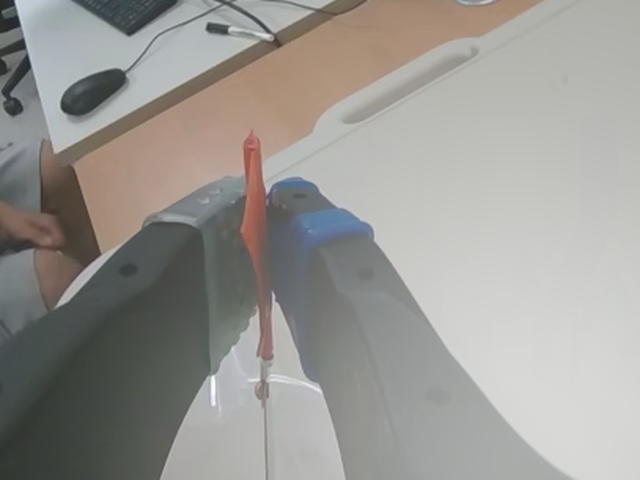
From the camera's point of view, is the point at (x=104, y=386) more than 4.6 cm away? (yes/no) yes
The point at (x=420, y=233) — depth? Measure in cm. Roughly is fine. around 32 cm
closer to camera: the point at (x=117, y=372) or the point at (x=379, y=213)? the point at (x=117, y=372)
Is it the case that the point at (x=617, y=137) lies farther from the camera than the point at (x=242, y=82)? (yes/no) no
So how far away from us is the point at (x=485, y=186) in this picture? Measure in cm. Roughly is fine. around 33 cm
